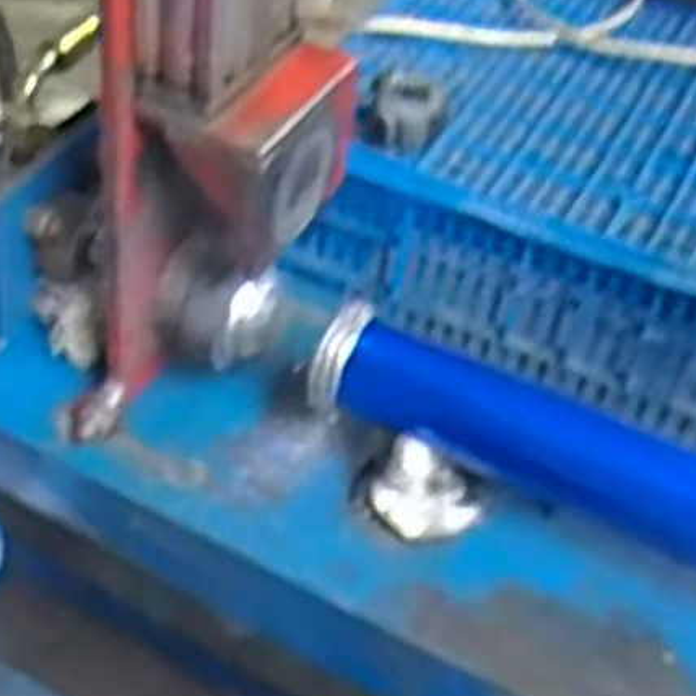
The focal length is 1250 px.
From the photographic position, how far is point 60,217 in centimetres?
64.0

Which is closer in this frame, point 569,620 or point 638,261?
point 569,620

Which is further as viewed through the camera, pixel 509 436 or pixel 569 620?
pixel 509 436

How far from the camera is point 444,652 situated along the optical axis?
0.57 meters

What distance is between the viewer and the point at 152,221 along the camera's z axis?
606 mm

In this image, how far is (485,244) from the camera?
105.6 cm

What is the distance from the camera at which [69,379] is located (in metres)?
0.68

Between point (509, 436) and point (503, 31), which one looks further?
point (503, 31)

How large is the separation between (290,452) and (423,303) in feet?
1.58

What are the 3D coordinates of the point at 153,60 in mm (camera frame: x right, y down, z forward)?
(-82, -121, 520)

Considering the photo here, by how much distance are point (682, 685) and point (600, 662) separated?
0.119ft

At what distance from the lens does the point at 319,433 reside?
66.7cm

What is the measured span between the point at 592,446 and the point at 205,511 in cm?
20.1

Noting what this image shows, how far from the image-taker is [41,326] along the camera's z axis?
686 mm

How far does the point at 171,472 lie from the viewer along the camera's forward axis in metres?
0.64

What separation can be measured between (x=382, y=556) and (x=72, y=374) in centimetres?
20.1

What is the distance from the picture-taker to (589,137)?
44.17 inches

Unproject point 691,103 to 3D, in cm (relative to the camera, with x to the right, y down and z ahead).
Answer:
(30.9, -22.2, 117.7)

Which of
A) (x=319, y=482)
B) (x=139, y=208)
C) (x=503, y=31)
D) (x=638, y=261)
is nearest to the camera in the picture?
(x=139, y=208)

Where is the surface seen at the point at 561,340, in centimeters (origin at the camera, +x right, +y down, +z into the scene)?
(17.9, -0.6, 108.5)

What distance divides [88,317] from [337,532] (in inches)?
6.99

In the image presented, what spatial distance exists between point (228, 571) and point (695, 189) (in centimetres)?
62.3

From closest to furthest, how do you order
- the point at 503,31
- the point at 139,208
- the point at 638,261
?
the point at 139,208, the point at 638,261, the point at 503,31
